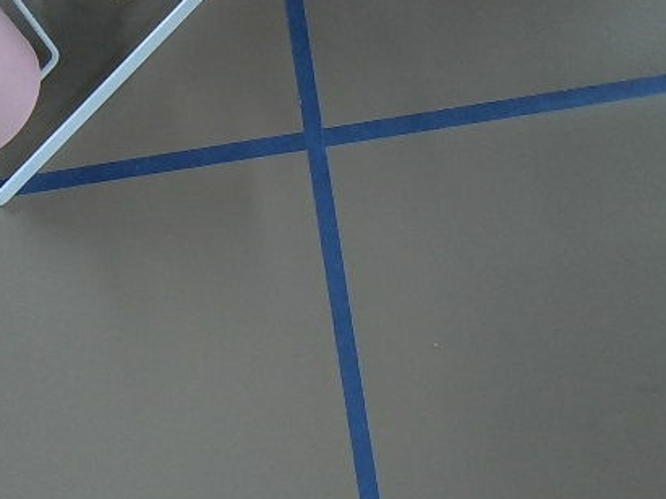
- How far away from the viewer does pixel (60, 33) sit?
- approximately 40.0cm
- Pixel (597, 117): less than 20cm from camera? Write 1 for yes and 0 for no.
- 0
- So how far is pixel (29, 250) from pixel (441, 483)?
- approximately 24.4cm
- How much distance separates the camera from pixel (224, 441)?
- approximately 37.8cm
- Pixel (166, 425) — depth?
- approximately 37.8cm
- Let me know the depth of pixel (15, 467).
- approximately 37.5cm
- how far is it pixel (60, 33) to pixel (15, 467)
- approximately 22.9cm
- Find the distance between pixel (441, 483) and the camera.
- approximately 37.6cm
